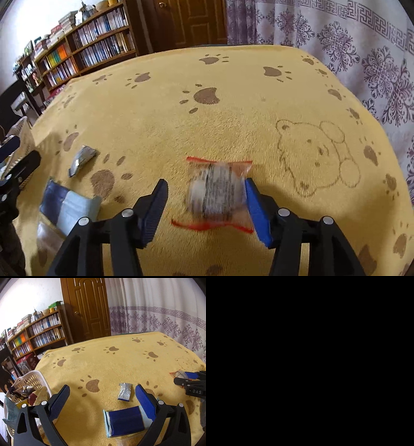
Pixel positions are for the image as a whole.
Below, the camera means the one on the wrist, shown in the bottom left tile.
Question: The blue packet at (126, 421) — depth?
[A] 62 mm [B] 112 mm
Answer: [B]

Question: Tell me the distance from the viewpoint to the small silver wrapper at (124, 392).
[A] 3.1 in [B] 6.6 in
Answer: [B]

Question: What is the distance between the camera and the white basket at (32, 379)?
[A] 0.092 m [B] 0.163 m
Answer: [B]

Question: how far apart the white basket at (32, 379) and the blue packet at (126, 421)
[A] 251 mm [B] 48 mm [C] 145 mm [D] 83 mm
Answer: [A]

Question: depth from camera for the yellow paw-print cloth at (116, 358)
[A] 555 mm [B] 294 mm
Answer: [B]

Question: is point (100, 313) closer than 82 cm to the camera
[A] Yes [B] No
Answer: [B]

